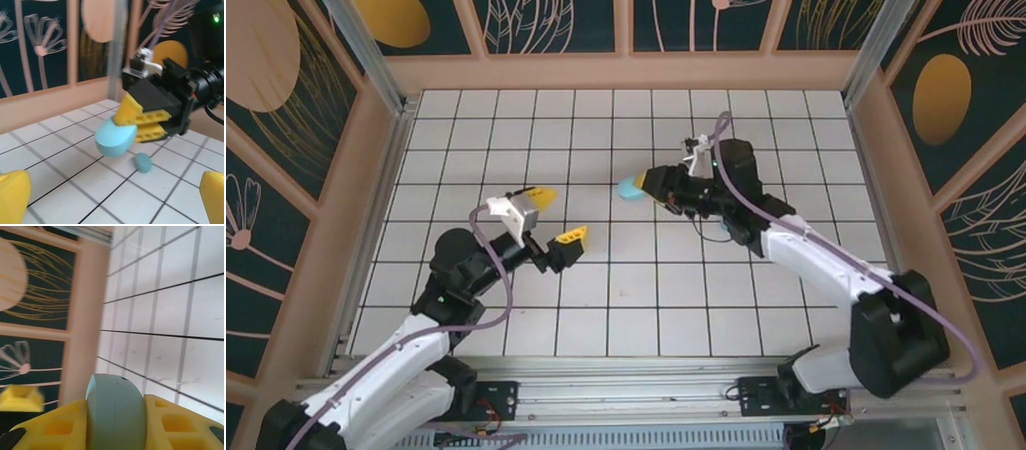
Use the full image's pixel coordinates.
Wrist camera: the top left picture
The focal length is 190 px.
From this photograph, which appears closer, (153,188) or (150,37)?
(153,188)

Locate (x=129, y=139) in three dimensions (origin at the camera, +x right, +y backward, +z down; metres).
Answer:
(0.021, -0.213, 0.032)

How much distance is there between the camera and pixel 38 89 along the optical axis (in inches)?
25.64

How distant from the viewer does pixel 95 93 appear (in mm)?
901

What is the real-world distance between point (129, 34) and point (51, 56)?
1.279 feet

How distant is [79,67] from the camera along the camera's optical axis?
2.525ft

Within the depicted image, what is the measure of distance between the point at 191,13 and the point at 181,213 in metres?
0.67

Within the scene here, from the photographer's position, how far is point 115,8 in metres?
0.83

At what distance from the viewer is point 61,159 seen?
19.50 inches

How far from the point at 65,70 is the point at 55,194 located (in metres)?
0.47

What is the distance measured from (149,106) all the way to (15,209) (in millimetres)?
160

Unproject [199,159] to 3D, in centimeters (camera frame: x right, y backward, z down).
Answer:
(26.2, -55.1, 14.1)

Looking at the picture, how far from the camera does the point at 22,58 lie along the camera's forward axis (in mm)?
574

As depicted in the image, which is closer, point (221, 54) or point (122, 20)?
point (221, 54)

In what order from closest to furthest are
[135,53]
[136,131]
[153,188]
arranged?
1. [136,131]
2. [153,188]
3. [135,53]

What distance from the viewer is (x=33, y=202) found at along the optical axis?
1.220 feet

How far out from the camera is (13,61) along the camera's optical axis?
0.56 m
